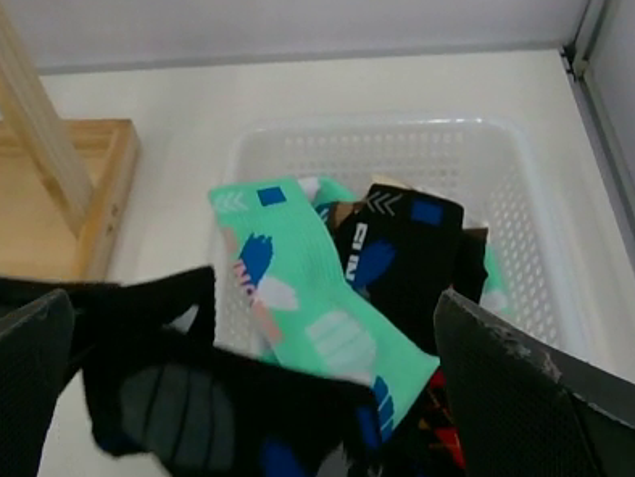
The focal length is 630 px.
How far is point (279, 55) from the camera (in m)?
0.821
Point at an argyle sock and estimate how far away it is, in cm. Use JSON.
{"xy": [257, 440], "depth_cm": 31.2}
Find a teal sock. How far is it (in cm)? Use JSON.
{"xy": [321, 327], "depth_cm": 47.3}
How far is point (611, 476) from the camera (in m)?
0.074
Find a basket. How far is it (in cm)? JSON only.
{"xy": [476, 163], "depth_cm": 58.5}
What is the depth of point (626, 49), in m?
0.680
